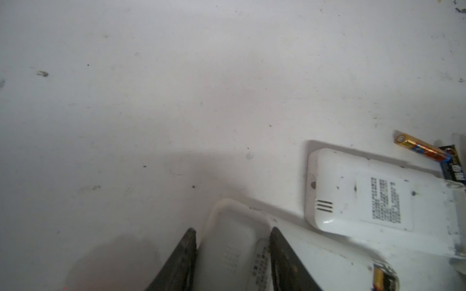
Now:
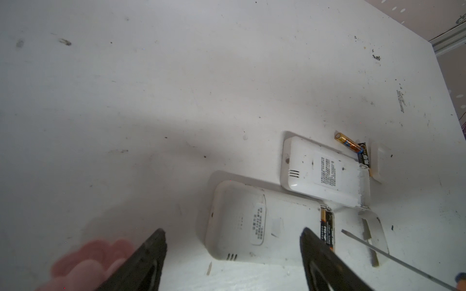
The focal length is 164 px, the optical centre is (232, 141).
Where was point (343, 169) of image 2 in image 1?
[413, 193]
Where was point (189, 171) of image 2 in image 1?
[173, 207]
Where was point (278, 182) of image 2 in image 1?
[301, 215]
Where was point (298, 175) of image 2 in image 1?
[331, 209]
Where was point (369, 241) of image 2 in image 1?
out of view
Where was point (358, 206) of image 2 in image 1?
[450, 254]
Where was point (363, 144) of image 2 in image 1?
[451, 147]
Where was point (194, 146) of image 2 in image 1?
[179, 174]
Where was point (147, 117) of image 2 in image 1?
[123, 144]
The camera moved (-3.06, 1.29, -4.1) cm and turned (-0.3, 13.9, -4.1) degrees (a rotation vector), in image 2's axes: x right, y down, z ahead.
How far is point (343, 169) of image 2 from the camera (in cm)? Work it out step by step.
In image 1: (413, 193)
Lens distortion: small
Corrected for the turn = (413, 193) rotated by (0.3, -13.9, 4.1) degrees = (339, 191)
Disparity in y = 191 − 169 = 22 px
Pixels from centre = 191 − 141 = 50 px
Depth = (focal length × move down − pixels from centre × move ahead) / disparity = (164 × 1.29 − 50 × (-4.1)) / 22 = (211.56 − (-205)) / 22 = 416.56 / 22 = 18.9 cm
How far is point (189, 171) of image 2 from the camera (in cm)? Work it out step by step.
In image 1: (173, 207)
Lens distortion: small
Corrected for the turn = (173, 207) rotated by (0.3, -13.9, 4.1) degrees = (117, 208)
Disparity in x = 117 − 189 = -72 px
Pixels from centre = 117 − 232 = -115 px
Depth = (focal length × move right − pixels from centre × move ahead) / disparity = (164 × (-3.06) − (-115) × (-4.1)) / (-72) = (-501.84 − 471.5) / (-72) = -973.34 / (-72) = 13.5 cm
